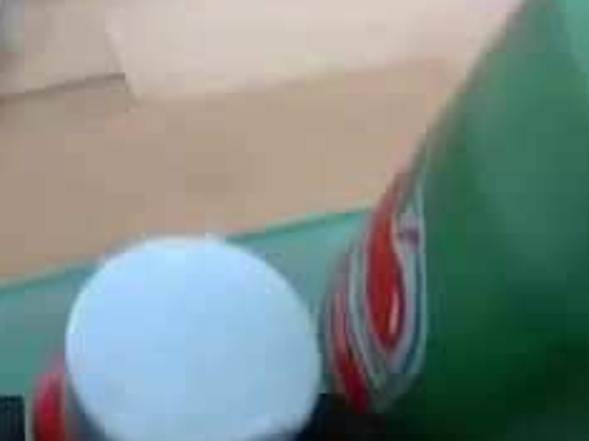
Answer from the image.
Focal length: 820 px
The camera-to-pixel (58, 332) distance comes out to 18cm.
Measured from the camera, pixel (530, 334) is 8cm away.
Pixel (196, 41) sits 24cm from the camera.
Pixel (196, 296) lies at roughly 10cm from the camera.
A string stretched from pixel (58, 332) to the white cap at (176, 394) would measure 11cm.
